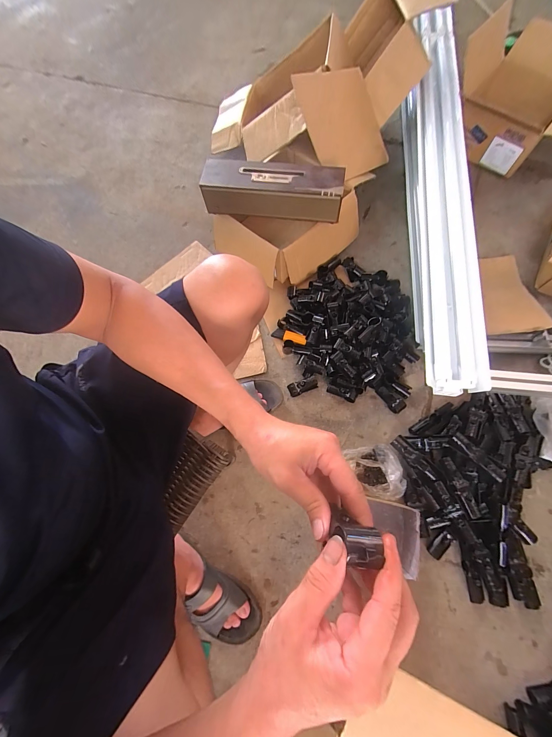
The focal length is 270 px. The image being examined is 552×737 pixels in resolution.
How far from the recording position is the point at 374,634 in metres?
0.18

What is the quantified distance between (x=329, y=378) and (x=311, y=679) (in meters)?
0.63

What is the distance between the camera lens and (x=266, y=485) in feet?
2.25

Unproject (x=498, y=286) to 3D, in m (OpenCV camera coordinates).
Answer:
(0.706, -0.254, 0.864)

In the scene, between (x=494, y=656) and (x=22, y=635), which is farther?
(x=494, y=656)

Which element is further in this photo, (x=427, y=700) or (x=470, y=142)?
(x=470, y=142)

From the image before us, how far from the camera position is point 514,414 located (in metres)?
0.69

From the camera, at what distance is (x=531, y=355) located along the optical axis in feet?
2.60

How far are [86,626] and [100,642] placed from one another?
0.03m

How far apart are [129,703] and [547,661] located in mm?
820

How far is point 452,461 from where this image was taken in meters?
0.62

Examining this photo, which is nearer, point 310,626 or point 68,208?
point 310,626

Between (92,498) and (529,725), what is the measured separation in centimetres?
90.8

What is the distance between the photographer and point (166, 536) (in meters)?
0.42

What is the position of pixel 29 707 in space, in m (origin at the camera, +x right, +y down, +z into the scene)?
(-0.245, 0.339, 0.262)

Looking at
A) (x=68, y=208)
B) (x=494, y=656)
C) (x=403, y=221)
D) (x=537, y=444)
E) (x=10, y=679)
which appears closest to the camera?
(x=10, y=679)

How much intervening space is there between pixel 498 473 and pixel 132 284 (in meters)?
0.81

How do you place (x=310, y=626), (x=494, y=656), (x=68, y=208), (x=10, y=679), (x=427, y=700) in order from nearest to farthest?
(x=310, y=626), (x=10, y=679), (x=427, y=700), (x=494, y=656), (x=68, y=208)

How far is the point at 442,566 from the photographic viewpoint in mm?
601

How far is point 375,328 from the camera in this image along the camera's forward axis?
72.9 centimetres

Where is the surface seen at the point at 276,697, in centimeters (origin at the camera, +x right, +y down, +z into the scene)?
(0.1, 22.7, 17.6)

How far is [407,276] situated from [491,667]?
0.98m

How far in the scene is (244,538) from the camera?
0.64m
